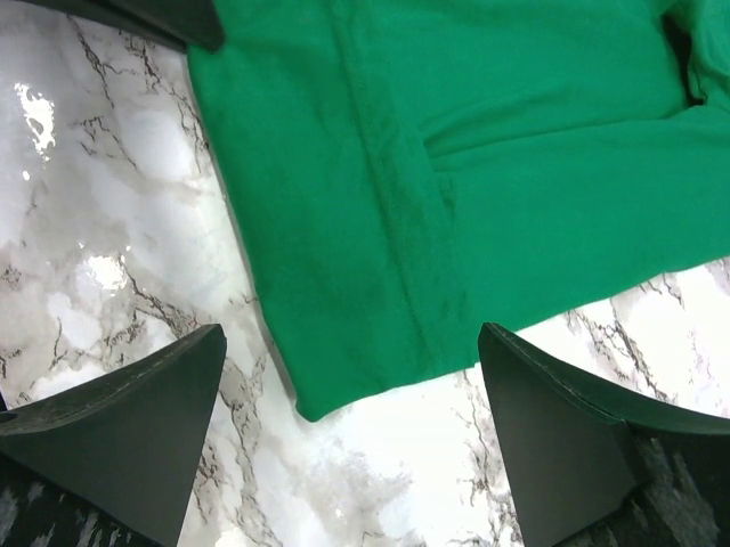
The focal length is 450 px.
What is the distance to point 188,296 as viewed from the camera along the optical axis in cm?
20.4

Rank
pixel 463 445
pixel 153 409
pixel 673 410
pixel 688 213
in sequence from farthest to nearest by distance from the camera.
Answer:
pixel 688 213
pixel 463 445
pixel 153 409
pixel 673 410

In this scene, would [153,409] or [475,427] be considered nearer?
[153,409]

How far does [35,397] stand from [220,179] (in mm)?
122

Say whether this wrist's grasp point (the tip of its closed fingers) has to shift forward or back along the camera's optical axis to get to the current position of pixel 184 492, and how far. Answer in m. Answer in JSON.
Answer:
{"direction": "back", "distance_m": 0.032}

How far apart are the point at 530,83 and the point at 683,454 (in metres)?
0.237

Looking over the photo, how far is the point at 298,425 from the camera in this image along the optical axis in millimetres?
216

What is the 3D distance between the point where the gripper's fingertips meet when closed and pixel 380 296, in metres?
0.061

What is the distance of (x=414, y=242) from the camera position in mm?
209

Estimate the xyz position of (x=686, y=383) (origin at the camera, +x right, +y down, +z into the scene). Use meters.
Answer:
(0.201, 0.068, 0.279)

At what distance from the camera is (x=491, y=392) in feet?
0.457

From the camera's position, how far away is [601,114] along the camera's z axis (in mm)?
257

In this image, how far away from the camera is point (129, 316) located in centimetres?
19.8

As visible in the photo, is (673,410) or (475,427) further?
(475,427)

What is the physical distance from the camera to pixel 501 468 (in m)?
0.243

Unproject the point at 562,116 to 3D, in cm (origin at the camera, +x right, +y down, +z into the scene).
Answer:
(11.0, -9.0, 25.0)

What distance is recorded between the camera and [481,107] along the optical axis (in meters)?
0.236

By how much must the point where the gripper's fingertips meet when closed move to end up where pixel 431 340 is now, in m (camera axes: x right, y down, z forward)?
(0.036, 0.011, 0.064)

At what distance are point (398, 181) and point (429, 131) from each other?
0.118 ft

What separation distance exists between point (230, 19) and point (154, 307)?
0.134 meters

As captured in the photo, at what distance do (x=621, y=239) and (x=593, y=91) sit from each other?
0.286 feet

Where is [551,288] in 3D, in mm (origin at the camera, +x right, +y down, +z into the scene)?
(101, 7, 245)

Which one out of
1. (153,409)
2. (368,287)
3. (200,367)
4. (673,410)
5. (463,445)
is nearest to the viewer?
(673,410)

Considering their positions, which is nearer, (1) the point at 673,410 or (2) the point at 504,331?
(1) the point at 673,410

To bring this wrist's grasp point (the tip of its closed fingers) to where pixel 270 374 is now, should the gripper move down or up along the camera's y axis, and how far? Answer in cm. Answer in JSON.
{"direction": "down", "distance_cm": 2.7}

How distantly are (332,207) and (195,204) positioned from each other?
64mm

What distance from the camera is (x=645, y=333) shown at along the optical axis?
10.69 inches
